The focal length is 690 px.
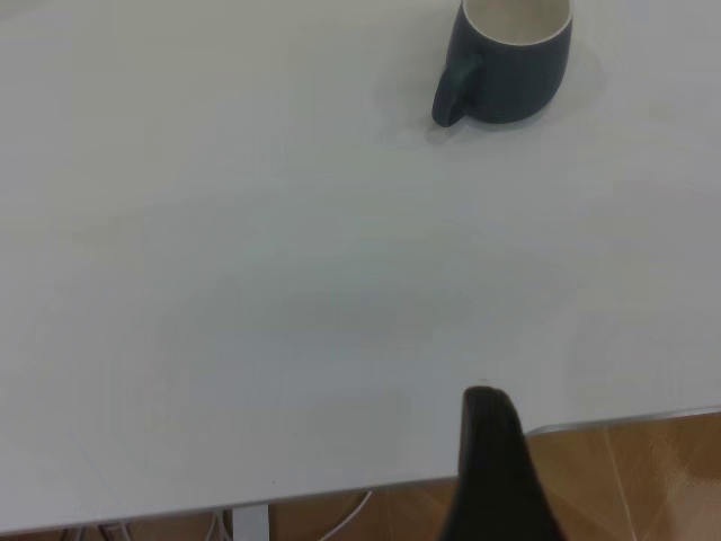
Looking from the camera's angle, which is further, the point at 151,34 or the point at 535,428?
the point at 151,34

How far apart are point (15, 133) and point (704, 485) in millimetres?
1329

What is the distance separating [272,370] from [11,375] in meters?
0.183

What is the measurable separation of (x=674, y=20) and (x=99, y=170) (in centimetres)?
50.7

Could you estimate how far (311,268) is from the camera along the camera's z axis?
520 millimetres

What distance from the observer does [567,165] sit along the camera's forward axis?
0.552 m

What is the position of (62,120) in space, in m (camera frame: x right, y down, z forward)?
(-0.257, -0.133, 0.585)

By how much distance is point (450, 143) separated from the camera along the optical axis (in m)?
0.565

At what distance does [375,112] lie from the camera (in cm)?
58.0

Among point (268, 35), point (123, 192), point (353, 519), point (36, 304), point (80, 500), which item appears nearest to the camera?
point (80, 500)

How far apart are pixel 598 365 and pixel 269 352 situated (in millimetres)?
231

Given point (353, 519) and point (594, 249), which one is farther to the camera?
point (353, 519)

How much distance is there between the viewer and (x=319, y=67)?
602 millimetres

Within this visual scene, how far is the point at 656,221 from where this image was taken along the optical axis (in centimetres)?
52.8

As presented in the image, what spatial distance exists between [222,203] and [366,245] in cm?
12.1

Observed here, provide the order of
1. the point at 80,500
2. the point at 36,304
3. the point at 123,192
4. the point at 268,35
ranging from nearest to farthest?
the point at 80,500 → the point at 36,304 → the point at 123,192 → the point at 268,35

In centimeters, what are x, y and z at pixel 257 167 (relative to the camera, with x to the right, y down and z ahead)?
(-9.0, -9.0, 56.0)

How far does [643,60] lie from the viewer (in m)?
0.594

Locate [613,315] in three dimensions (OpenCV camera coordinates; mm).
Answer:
(176, 26, 497)

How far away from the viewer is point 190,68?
0.605 meters

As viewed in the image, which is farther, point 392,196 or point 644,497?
point 644,497

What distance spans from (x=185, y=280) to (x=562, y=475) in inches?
41.99

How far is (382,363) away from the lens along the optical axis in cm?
48.7
